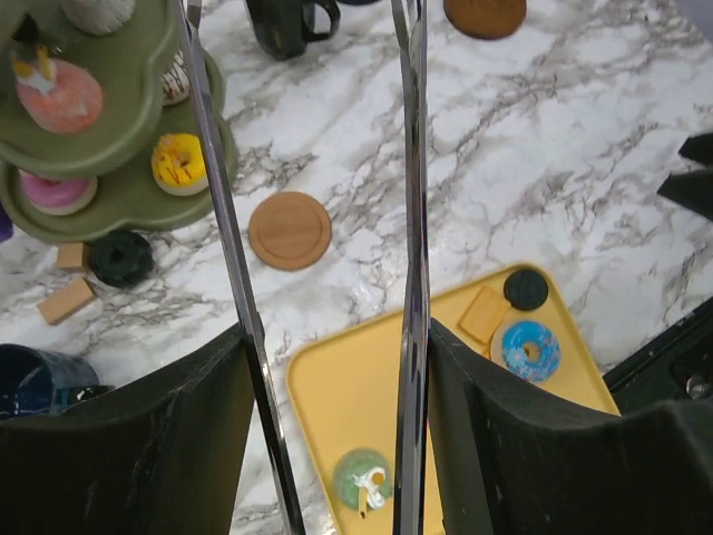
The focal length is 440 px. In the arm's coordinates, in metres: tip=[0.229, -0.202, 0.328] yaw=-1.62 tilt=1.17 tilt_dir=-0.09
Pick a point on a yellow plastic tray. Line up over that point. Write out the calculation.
Yellow plastic tray: at (342, 379)
Where the gripper would land: (329, 378)
Offset right in the image ≈ 0.013 m
Offset up in the image ≈ -0.001 m
Image right, in the arm's axes = (cos(yaw), sin(yaw)) = (cos(-1.62), sin(-1.62)) = (-0.049, -0.999)
Image up, in the arm's axes = (-sin(yaw), cos(yaw)) = (0.999, -0.049)
Move = offset right × image right + offset up × image up = 0.013 × (-0.049, -0.999) + (-0.001) × (0.999, -0.049) = (-0.002, -0.013) m
New position = tip + move = (0.229, -0.202) + (-0.002, -0.013) = (0.227, -0.215) m
Length of the move = √((-0.002)² + (-0.013)²) = 0.013 m
Lined up before moving (within 0.02 m)? 0.013 < 0.02, so yes
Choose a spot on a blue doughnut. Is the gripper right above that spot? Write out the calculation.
Blue doughnut: at (526, 331)
Where the gripper would land: (329, 378)
Offset right in the image ≈ 0.198 m
Offset up in the image ≈ 0.044 m
Image right, in the arm's axes = (cos(yaw), sin(yaw)) = (cos(-1.62), sin(-1.62)) = (-0.049, -0.999)
Image up, in the arm's axes = (-sin(yaw), cos(yaw)) = (0.999, -0.049)
Move = offset right × image right + offset up × image up = 0.198 × (-0.049, -0.999) + 0.044 × (0.999, -0.049) = (0.034, -0.200) m
New position = tip + move = (0.229, -0.202) + (0.034, -0.200) = (0.263, -0.402) m
Length of the move = √(0.034² + (-0.200)²) = 0.203 m
Lined up (within 0.02 m)? 0.203 ≥ 0.02, so no
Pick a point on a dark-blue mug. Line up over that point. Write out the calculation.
Dark-blue mug: at (40, 381)
Where the gripper would land: (329, 378)
Offset right in the image ≈ -0.280 m
Offset up in the image ≈ -0.005 m
Image right, in the arm's axes = (cos(yaw), sin(yaw)) = (cos(-1.62), sin(-1.62)) = (-0.049, -0.999)
Image up, in the arm's axes = (-sin(yaw), cos(yaw)) = (0.999, -0.049)
Move = offset right × image right + offset up × image up = -0.280 × (-0.049, -0.999) + (-0.005) × (0.999, -0.049) = (0.009, 0.280) m
New position = tip + move = (0.229, -0.202) + (0.009, 0.280) = (0.238, 0.078) m
Length of the move = √(0.009² + 0.280²) = 0.280 m
Lined up before moving (within 0.02 m)? 0.280 ≥ 0.02, so no
